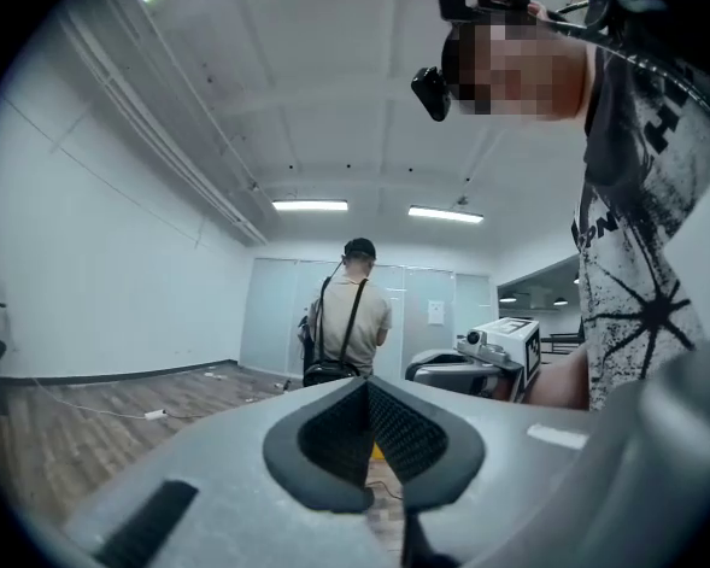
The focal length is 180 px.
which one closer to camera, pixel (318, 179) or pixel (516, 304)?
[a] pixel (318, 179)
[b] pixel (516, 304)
[a]
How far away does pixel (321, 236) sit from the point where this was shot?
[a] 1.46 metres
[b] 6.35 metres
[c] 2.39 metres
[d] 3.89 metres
[d]
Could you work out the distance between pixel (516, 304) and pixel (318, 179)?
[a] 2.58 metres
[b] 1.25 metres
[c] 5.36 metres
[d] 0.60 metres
[c]
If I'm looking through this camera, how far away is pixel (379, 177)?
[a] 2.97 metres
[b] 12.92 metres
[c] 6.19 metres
[a]
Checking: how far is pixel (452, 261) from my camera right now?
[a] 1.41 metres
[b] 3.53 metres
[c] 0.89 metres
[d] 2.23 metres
[b]
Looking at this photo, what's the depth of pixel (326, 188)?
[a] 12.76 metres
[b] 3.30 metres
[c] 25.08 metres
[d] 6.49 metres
[b]
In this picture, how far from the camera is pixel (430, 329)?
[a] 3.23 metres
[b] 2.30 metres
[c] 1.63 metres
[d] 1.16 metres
[a]
